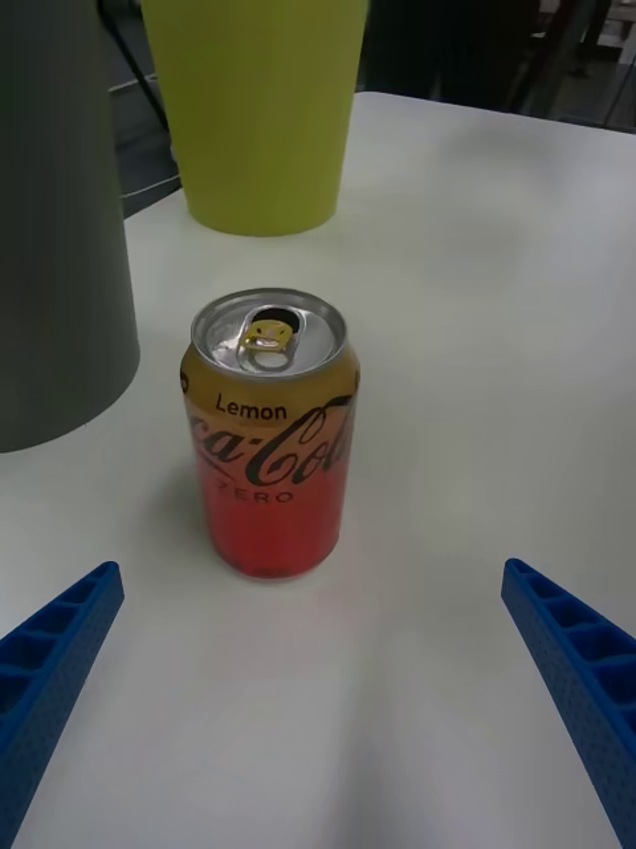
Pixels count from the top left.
breadth of the can at 270,435 - 2.4 inches.
the can at 270,435 distance to camera - 6.9 inches.
